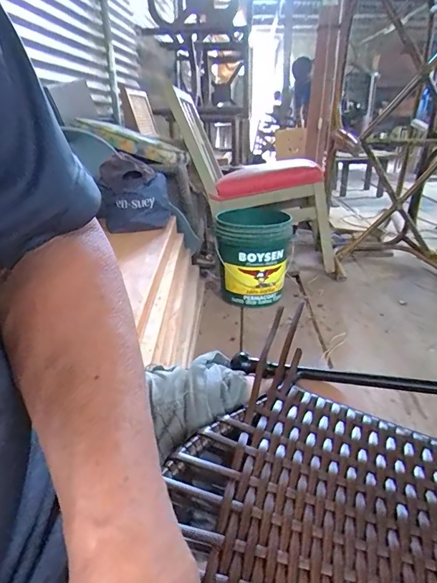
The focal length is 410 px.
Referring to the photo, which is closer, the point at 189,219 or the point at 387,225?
the point at 189,219

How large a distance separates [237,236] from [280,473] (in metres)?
1.25

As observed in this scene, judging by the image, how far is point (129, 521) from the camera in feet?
0.56

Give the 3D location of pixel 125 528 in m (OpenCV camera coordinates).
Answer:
(-0.038, 0.096, 0.167)

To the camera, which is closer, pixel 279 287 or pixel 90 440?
pixel 90 440

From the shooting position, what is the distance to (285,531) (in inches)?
11.16

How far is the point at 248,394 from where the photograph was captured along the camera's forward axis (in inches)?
15.22

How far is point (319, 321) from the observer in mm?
1578

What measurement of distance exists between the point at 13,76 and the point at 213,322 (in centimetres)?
139.4

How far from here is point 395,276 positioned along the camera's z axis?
6.316 feet

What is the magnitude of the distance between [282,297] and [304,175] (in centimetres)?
61.7

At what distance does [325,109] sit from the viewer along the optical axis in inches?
90.18

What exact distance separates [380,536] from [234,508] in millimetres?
101

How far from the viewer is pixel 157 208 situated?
1465 millimetres

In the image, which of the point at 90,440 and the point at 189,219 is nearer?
the point at 90,440

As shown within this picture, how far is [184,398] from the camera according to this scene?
385mm

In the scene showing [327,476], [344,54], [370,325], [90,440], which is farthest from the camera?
[344,54]

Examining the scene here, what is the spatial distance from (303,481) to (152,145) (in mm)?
1571

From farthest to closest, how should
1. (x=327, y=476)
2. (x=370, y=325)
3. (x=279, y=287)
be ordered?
(x=279, y=287)
(x=370, y=325)
(x=327, y=476)

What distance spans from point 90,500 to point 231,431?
19.6 centimetres

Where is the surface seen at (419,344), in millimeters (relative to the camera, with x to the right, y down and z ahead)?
(685, 182, 1404)

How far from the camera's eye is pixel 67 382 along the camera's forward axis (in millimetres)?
201

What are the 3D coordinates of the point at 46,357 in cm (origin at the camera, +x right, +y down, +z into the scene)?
(-8.6, 3.3, 20.8)
